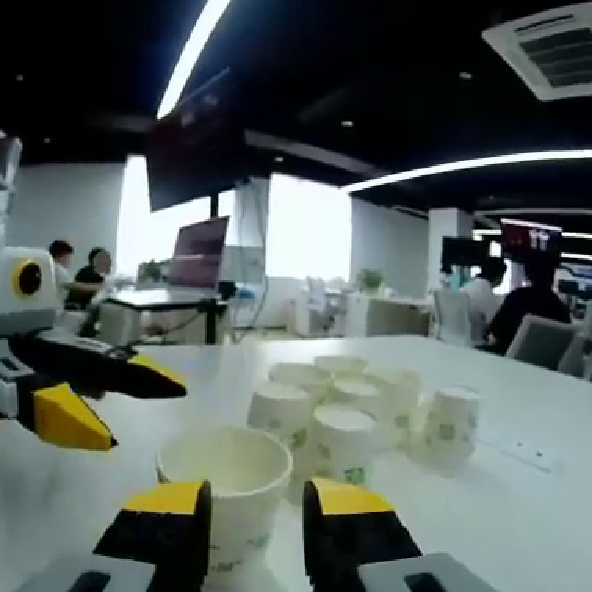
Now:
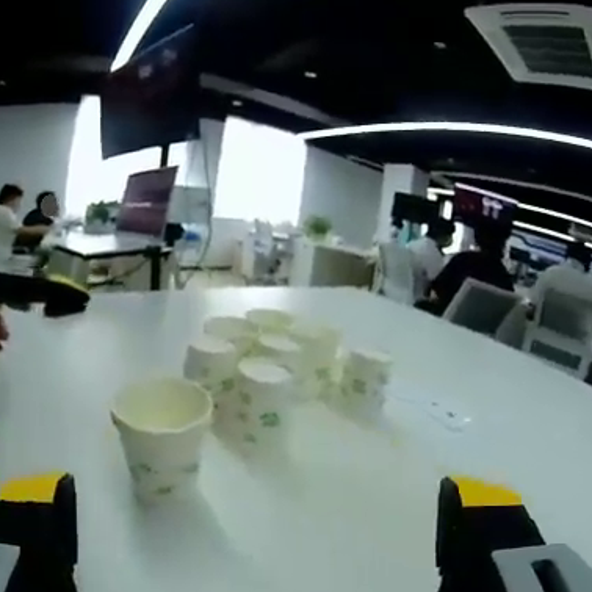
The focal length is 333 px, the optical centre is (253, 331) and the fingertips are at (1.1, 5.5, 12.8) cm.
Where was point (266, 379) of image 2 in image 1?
[348, 427]
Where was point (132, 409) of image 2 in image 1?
[186, 466]
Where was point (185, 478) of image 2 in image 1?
[251, 552]
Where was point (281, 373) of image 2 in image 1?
[363, 420]
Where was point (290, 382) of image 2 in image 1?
[373, 431]
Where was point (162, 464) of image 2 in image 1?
[223, 536]
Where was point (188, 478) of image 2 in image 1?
[255, 552]
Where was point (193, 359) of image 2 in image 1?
[259, 409]
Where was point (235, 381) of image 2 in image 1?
[309, 433]
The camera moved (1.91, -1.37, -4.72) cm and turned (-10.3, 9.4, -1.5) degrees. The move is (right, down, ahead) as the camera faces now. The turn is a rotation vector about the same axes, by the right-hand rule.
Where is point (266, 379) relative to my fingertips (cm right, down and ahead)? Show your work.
In image 1: (348, 427)
Lens distortion: too large to triangulate
Estimated depth ≈ 28.7 cm
Right of the camera = (x - centre x) * depth / focal length = (266 - 253) * 28.7 / 333 = 1.1 cm
Down from the camera = (y - centre y) * depth / focal length = (379 - 331) * 28.7 / 333 = 4.1 cm
Offset = (right, down, depth) - fingertips = (1.1, 4.1, 28.7) - (1.1, 5.5, 12.8) = (0.0, -1.4, 15.9) cm
If I closed now, would that point be between the fingertips? no
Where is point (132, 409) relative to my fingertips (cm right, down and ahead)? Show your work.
In image 1: (186, 466)
Lens distortion: small
Corrected for the turn = (186, 466) rotated by (10.3, -9.4, 1.5) degrees = (129, 402)
Disparity in y = 402 - 409 = -7 px, too small to triangulate
Estimated depth ≈ 23.9 cm
Right of the camera ≈ -9.4 cm
Down from the camera ≈ 6.0 cm
Offset = (right, down, depth) - fingertips = (-9.4, 6.0, 23.9) - (1.1, 5.5, 12.8) = (-10.5, 0.5, 11.1) cm
If I closed now, would that point be between the fingertips? no
